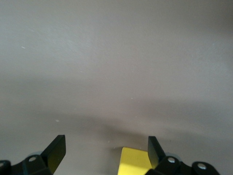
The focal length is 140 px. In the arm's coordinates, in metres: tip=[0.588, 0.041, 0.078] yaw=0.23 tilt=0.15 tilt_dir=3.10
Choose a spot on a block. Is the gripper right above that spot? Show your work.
Block: pixel (134, 161)
Going straight down, the gripper lands at: (117, 119)
Gap right in the image ≈ 0.029 m
Gap up in the image ≈ -0.054 m
Image right, in the arm's axes = (cos(yaw), sin(yaw)) = (cos(0.23), sin(0.23)) = (0.974, 0.228)
Image up, in the arm's axes = (-sin(yaw), cos(yaw)) = (-0.228, 0.974)
Move = gap right · image right + gap up · image up = 0.029 · (0.974, 0.228) + (-0.054) · (-0.228, 0.974) = (0.041, -0.046) m
New position = tip + move = (0.588, 0.041) + (0.041, -0.046) = (0.629, -0.005) m
Distance to move = √(0.041² + (-0.046)²) = 0.062 m
Lined up (within 0.02 m)? 0.062 ≥ 0.02, so no
